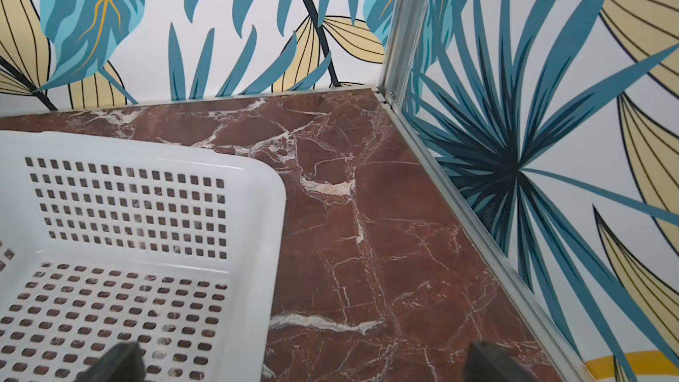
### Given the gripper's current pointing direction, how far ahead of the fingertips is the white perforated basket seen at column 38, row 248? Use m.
Around 0.176 meters to go.

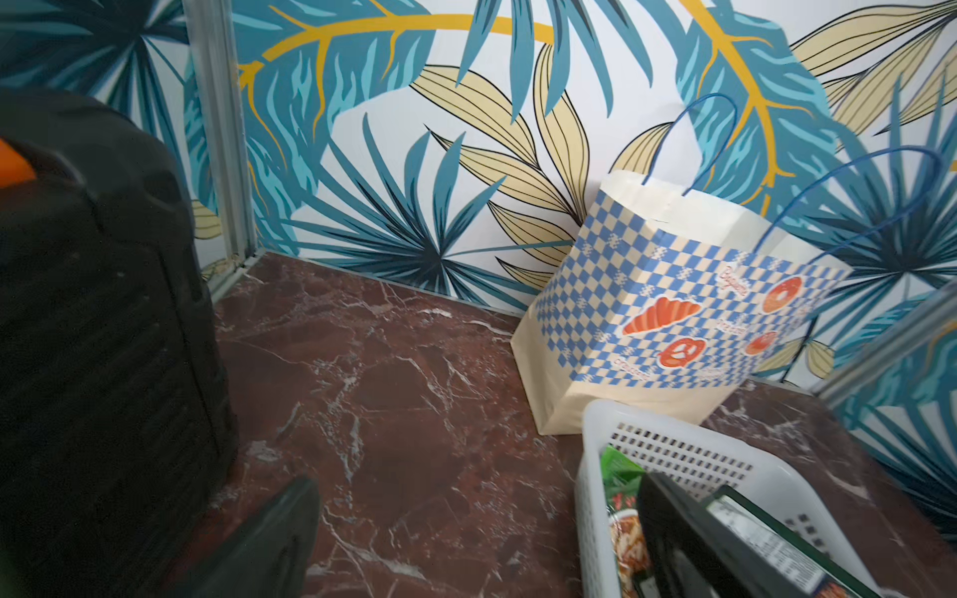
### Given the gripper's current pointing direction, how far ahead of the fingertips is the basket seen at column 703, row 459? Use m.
Around 0.193 meters to go.

